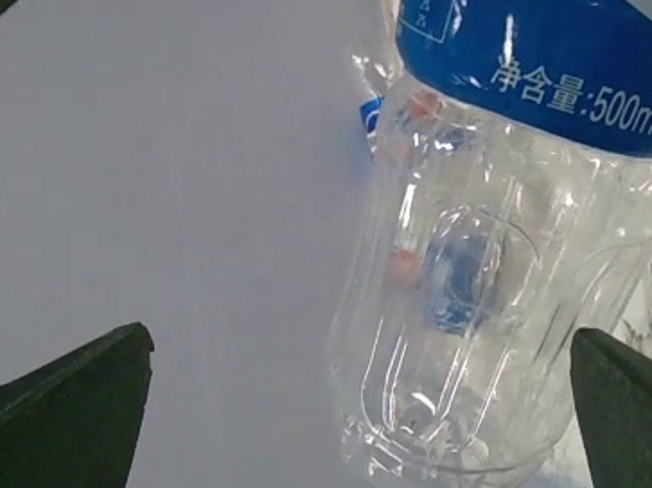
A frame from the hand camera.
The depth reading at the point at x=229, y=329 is 69 cm.
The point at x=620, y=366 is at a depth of 11 cm.
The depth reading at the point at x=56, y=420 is 11 cm.
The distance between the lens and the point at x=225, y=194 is 70 cm.
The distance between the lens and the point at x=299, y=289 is 71 cm.
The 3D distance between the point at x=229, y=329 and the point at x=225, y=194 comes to 13 cm.
